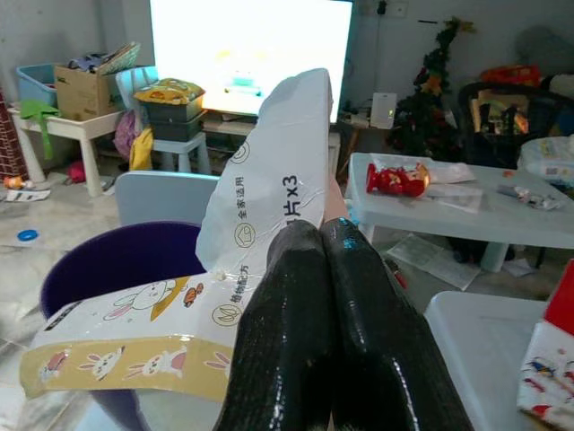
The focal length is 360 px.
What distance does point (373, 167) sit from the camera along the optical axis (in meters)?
1.112

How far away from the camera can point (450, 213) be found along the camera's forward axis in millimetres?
1034

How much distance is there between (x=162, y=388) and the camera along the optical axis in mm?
104

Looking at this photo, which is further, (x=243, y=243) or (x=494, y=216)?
(x=494, y=216)

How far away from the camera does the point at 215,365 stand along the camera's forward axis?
10.0 cm

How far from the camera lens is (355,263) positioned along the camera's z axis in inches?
2.78

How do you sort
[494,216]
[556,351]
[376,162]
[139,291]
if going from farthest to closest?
1. [376,162]
2. [494,216]
3. [556,351]
4. [139,291]

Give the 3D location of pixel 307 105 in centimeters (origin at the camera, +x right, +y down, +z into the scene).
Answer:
(0.8, -4.0, 14.3)

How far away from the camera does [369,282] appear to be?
0.065 metres

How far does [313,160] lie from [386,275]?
0.069 m

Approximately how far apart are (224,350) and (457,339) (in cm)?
20.4

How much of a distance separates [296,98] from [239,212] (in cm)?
5.1

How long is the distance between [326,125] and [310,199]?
3.3 centimetres

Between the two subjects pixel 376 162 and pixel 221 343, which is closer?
pixel 221 343

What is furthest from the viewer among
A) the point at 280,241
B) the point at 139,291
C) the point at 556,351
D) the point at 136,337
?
the point at 556,351

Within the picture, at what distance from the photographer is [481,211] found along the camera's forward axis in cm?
106.2

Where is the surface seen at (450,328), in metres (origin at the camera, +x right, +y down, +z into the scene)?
(0.116, 0.085, 0.257)

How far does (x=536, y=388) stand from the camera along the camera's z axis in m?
0.210

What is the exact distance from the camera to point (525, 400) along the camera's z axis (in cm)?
20.7

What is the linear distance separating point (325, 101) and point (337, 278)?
96 mm

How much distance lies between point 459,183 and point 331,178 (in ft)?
4.044

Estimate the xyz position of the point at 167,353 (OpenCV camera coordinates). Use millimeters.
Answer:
(-36, 44, 110)

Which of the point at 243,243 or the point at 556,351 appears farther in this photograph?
the point at 556,351
